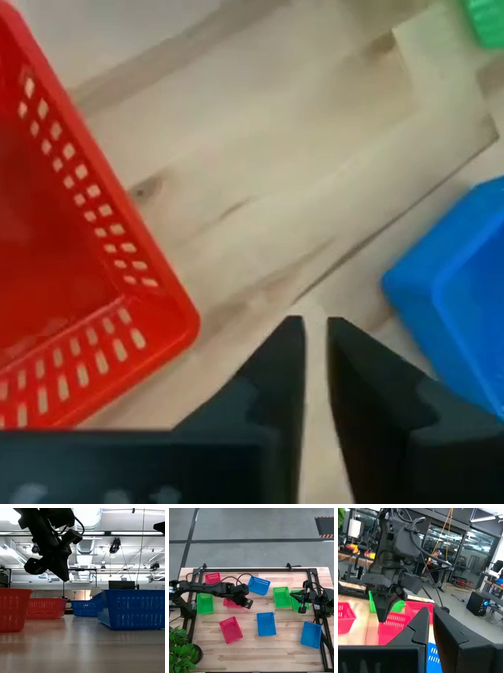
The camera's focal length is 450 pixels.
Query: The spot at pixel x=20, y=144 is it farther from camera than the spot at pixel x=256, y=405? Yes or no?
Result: Yes
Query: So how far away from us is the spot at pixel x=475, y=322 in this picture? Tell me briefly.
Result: 27.4 centimeters or so.
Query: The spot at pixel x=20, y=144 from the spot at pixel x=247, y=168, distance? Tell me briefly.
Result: Somewhere around 9.3 centimeters.
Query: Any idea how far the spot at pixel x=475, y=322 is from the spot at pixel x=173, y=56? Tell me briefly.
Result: Roughly 22.8 centimeters.
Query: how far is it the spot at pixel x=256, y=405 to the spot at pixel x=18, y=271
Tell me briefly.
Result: roughly 15.1 centimeters
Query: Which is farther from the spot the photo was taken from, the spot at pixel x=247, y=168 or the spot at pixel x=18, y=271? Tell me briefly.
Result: Probably the spot at pixel x=247, y=168.
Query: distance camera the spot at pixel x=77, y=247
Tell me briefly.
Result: Looks like 18.9 centimeters.
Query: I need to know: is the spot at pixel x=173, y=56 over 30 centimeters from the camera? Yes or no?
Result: No
